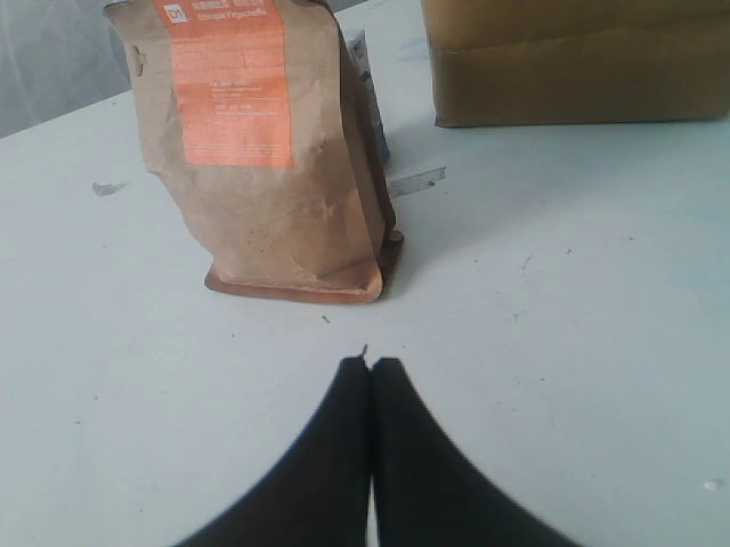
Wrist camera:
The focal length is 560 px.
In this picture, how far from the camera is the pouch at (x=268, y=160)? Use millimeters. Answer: around 278 millimeters
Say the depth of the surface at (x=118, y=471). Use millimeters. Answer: around 274 millimeters
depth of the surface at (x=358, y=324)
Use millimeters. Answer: around 319 millimeters
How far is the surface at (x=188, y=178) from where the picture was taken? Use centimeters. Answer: around 30.2 centimeters
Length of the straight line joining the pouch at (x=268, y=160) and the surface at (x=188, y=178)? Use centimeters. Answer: around 5.3 centimeters
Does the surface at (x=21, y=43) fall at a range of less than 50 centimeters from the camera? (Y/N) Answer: N
